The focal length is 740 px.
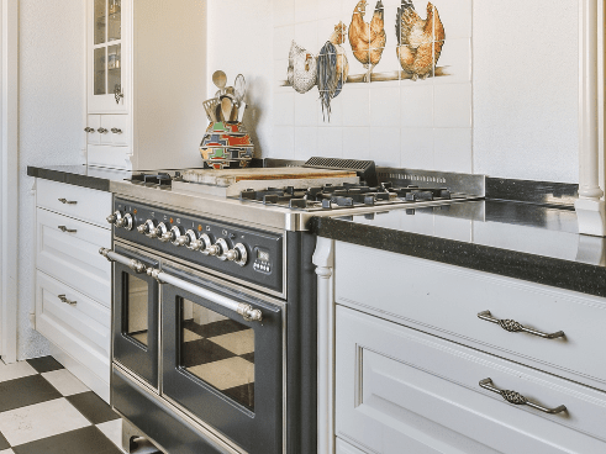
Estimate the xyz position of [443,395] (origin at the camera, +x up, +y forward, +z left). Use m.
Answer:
(-0.29, 1.27, -0.25)

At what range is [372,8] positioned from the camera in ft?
7.54

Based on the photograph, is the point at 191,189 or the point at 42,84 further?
the point at 42,84

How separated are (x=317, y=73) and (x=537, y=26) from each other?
93cm

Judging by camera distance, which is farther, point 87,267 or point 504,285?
point 87,267

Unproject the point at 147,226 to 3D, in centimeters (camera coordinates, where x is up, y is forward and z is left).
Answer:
(0, 214, 43)

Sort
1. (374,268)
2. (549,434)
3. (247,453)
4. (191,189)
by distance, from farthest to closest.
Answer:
(191,189), (247,453), (374,268), (549,434)

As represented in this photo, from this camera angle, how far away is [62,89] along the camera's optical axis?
138 inches

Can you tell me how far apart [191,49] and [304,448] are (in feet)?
6.90

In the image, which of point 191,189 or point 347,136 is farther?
point 347,136

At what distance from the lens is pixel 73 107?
354 cm

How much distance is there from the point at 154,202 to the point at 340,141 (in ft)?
2.21

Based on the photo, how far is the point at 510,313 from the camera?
3.69ft

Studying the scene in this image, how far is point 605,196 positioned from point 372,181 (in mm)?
991

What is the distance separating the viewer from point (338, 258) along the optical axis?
1.50 meters

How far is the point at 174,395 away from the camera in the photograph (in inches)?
79.8

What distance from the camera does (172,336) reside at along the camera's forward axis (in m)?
2.01

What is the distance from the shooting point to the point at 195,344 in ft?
6.33

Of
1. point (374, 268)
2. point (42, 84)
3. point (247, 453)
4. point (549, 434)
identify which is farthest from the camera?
point (42, 84)

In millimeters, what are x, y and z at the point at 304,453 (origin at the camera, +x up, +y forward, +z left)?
(-482, 1572, -4)

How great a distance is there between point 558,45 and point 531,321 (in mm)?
915

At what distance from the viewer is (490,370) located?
3.85 feet

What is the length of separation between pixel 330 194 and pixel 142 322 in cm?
74
